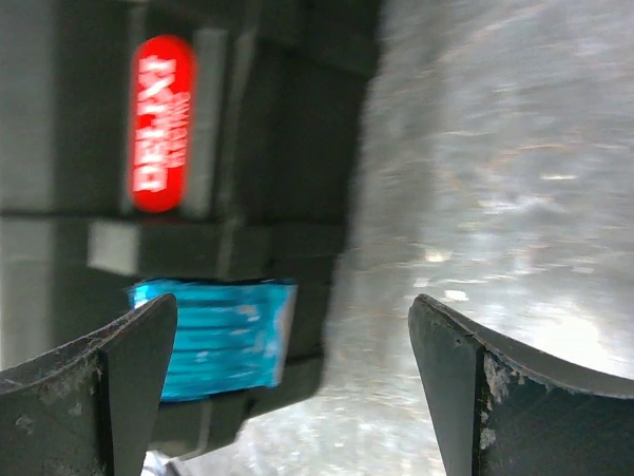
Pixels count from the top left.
Input: Should the end effector go left or right so it's aligned with the red label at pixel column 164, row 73? Reply in plain English.
Output: To reach the red label, the hand has to go left.
